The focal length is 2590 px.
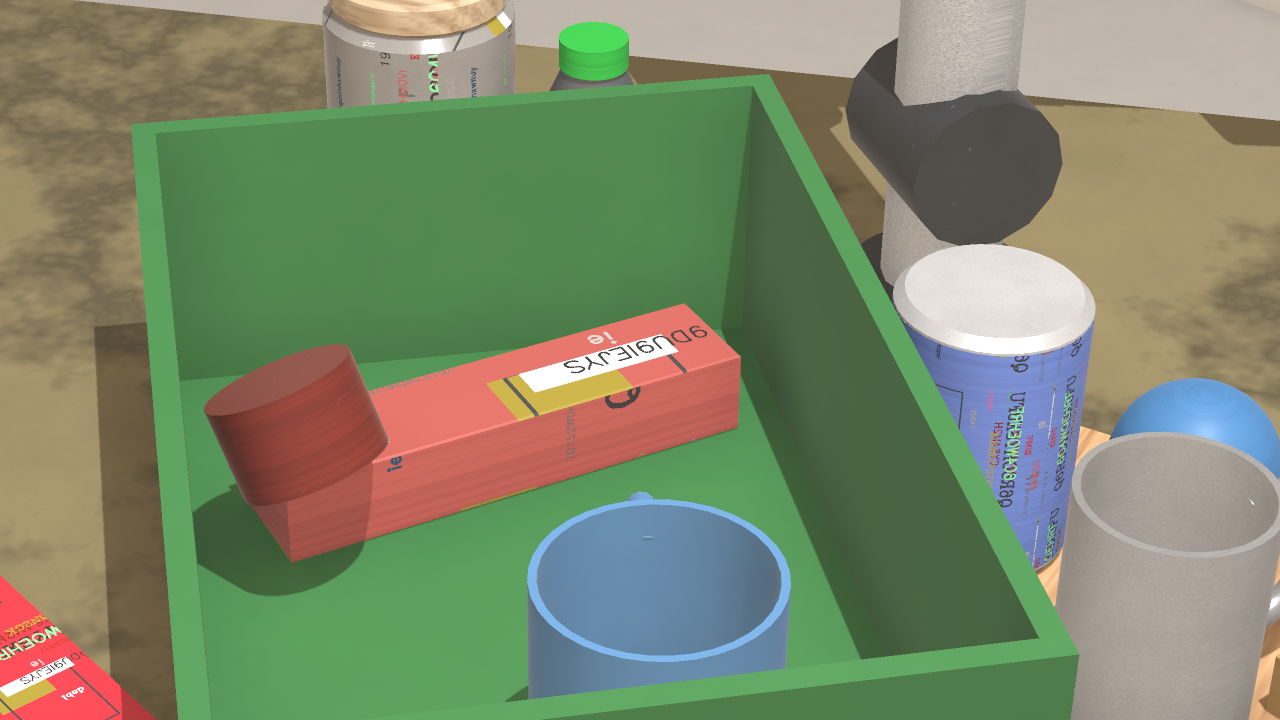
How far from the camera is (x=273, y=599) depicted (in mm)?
960

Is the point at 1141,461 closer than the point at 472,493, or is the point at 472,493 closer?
the point at 1141,461

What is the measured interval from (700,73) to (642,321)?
0.309 m

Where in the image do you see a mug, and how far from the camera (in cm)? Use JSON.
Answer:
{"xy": [653, 598], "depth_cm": 88.4}

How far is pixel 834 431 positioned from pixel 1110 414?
157mm

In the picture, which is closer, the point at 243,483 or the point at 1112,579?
the point at 1112,579

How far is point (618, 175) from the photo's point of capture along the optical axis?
107.0cm

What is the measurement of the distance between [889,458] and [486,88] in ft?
0.983

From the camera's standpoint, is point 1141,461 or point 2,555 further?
point 2,555

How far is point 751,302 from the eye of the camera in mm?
1101

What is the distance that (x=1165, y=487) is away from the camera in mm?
911

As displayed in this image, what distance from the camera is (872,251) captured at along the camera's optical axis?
111.6 centimetres

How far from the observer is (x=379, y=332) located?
3.570ft

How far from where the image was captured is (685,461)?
3.406 ft

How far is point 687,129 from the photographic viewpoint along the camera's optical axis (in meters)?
1.065

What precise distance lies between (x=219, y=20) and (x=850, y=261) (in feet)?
1.803

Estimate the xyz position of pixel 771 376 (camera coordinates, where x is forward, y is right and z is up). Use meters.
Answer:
(1.077, 0.055, -0.007)

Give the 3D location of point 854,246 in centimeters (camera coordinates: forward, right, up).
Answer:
(95.2, 7.9, 4.2)
